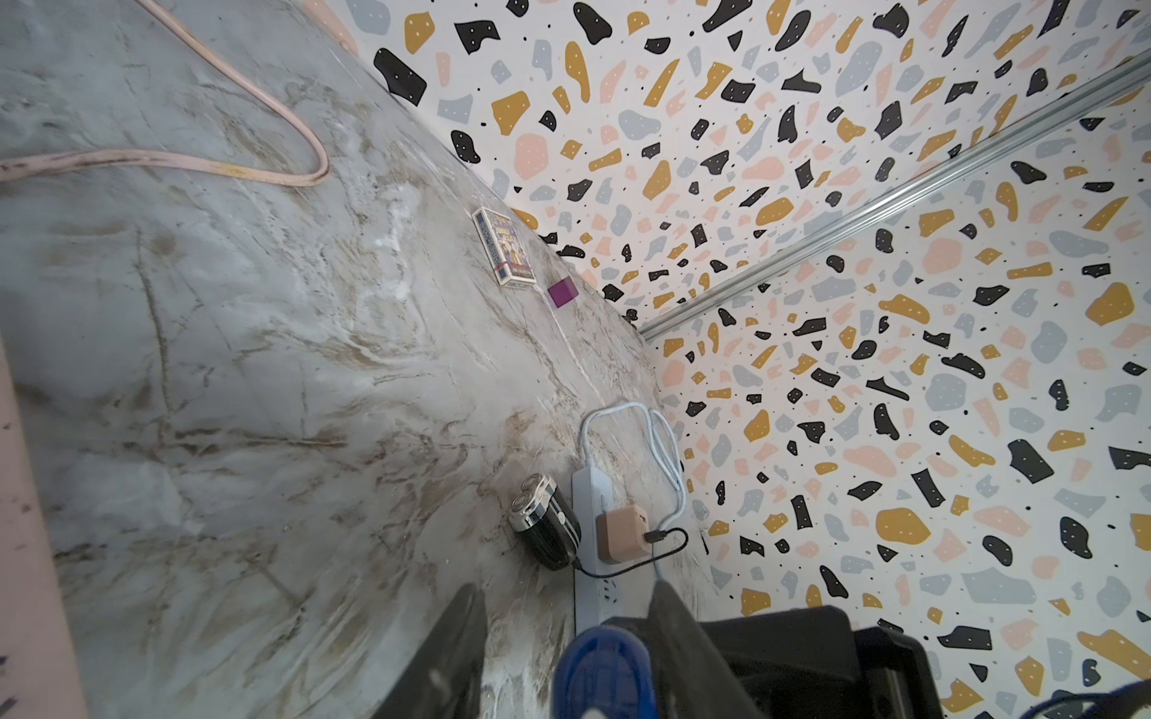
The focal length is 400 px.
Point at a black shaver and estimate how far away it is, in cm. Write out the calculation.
Pixel: (541, 515)
Edge pixels: (521, 485), (571, 563)
Size in the image = √((571 - 521)² + (563 - 485)²) = 93 px
Actual size ≈ 7.4 cm
Distance = focal length · actual size / size in the image = 400 · 7.4 / 93 = 31.8 cm
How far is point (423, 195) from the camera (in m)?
0.407
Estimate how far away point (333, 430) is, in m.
0.239
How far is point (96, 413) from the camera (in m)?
0.162
